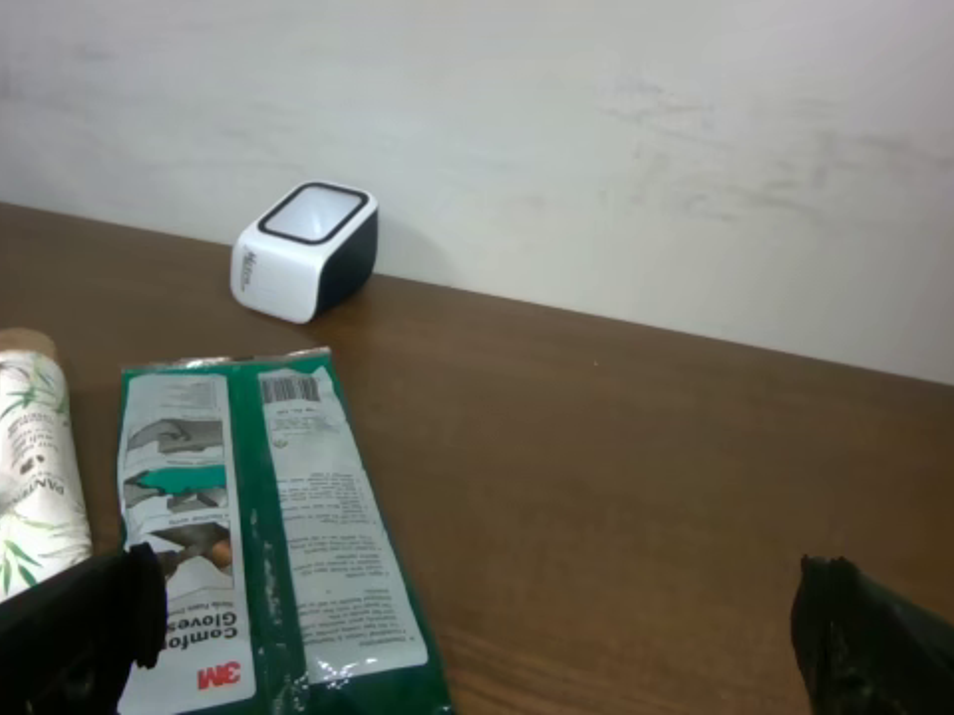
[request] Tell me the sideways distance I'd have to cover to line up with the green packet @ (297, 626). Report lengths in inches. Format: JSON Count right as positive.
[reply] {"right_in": -2.7}
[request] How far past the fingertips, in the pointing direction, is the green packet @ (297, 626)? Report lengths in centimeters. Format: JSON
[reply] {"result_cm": 12.6}
